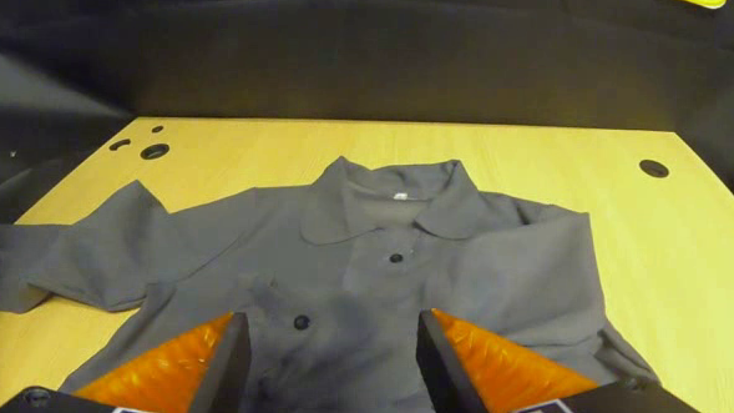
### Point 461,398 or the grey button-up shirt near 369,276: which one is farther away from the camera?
grey button-up shirt near 369,276

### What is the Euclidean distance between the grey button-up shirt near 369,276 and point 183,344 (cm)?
29.3

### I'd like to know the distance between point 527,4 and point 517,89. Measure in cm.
16.6

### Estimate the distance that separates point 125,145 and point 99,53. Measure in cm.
20.8

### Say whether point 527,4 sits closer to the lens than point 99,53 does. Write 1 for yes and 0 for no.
1

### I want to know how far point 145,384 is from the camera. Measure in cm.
9.3

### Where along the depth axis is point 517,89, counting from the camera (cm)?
58.8

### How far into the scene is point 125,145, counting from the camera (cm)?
65.1

